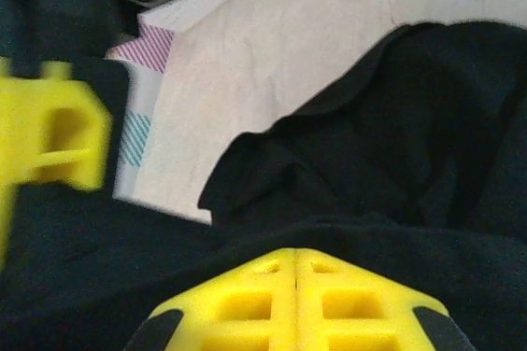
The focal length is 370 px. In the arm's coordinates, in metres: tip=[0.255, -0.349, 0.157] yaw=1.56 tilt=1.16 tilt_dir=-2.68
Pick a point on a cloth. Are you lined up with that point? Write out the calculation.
Cloth: at (428, 170)
Going straight down, the gripper lands at: (296, 270)
Error right in the image ≈ -0.011 m, after correcting for the viewing angle (in raw pixels, the point is right of the landing spot)
Error up in the image ≈ 0.060 m
Image right, in the arm's axes = (cos(yaw), sin(yaw)) = (cos(1.56), sin(1.56)) = (0.011, 1.000)
Image up, in the arm's axes = (-sin(yaw), cos(yaw)) = (-1.000, 0.011)
Move = error right × image right + error up × image up = -0.011 × (0.011, 1.000) + 0.060 × (-1.000, 0.011) = (-0.060, -0.010) m
New position = tip + move = (0.255, -0.349) + (-0.060, -0.010) = (0.195, -0.359) m
Distance to move = √((-0.060)² + (-0.010)²) = 0.061 m
Lined up (within 0.02 m)? 0.061 ≥ 0.02, so no
